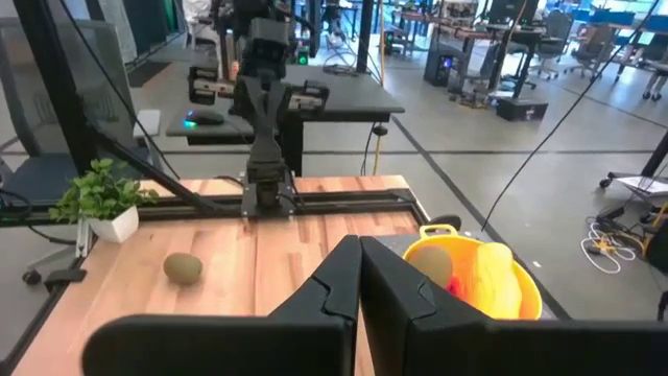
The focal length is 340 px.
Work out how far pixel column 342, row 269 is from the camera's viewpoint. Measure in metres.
0.079 metres.

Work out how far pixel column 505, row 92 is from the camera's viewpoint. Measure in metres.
4.616 metres.

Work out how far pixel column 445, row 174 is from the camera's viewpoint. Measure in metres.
2.900 metres.

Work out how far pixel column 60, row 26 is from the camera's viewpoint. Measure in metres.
0.576 metres.

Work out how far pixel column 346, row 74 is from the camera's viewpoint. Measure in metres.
1.515 metres.

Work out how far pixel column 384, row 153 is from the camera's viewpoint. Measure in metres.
3.217 metres.

